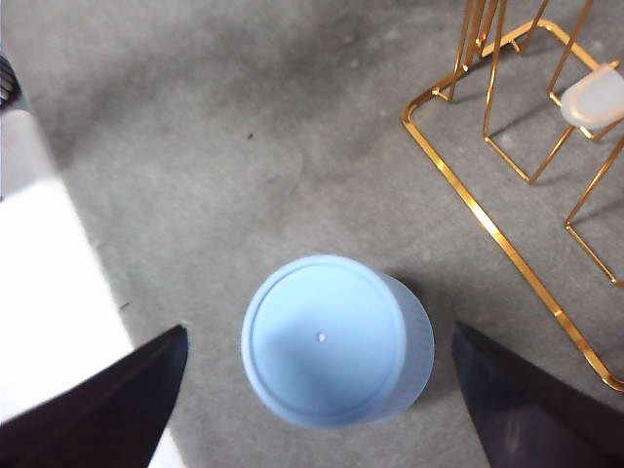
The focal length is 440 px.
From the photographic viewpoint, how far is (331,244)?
310 mm

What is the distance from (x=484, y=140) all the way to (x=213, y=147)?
0.204 m

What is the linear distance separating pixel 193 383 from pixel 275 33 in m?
0.283

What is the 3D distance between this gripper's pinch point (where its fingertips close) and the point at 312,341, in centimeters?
2.5

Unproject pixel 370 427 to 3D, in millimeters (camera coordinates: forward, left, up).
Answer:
(273, -32, -121)

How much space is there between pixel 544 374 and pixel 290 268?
0.087 meters

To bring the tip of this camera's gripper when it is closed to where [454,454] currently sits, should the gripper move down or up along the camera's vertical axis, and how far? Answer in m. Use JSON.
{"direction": "down", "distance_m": 0.101}

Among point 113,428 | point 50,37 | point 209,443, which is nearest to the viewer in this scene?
point 113,428

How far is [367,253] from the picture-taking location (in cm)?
30.4

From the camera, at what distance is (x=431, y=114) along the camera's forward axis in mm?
322

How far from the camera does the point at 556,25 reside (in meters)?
0.320

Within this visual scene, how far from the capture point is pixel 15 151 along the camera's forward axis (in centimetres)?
39.0

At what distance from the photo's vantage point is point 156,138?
0.364 m

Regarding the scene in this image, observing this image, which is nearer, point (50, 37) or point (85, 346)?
point (85, 346)

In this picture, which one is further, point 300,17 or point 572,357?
point 300,17

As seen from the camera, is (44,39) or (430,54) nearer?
(430,54)

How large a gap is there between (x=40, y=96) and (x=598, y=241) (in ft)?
1.525

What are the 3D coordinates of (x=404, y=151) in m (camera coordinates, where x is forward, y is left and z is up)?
(0.318, -0.061, 0.059)

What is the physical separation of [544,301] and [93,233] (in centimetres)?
33.1

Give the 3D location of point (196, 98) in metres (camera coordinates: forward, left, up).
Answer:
(0.367, 0.103, 0.111)

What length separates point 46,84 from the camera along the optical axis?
1.326 feet

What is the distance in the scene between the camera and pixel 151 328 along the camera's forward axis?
320 mm

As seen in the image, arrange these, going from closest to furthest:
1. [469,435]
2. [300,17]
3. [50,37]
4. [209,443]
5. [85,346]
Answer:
[469,435]
[209,443]
[85,346]
[300,17]
[50,37]

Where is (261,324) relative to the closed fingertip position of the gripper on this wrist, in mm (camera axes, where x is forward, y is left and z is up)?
(29, 21, -2)

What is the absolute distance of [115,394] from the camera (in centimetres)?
8.6

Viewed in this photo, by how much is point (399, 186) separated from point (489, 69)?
110 mm

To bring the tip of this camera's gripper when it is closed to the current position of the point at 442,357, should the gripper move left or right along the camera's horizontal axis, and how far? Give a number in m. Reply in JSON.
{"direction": "right", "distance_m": 0.076}
